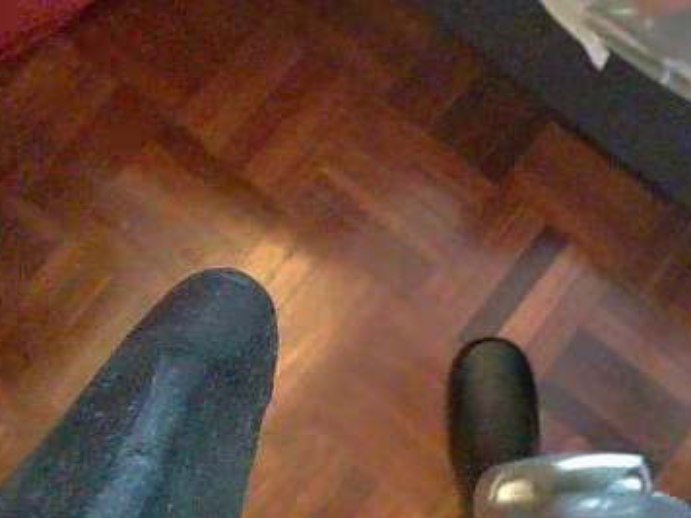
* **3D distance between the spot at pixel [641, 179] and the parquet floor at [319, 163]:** 0.272 meters
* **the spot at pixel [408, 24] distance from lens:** 0.675 meters
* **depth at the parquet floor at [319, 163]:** 0.668 meters
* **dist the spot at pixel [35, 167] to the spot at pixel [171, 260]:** 0.138 meters
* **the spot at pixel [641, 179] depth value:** 0.639 meters
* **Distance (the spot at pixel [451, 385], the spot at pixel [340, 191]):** 0.185 meters
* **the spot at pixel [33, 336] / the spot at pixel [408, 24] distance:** 0.402 meters
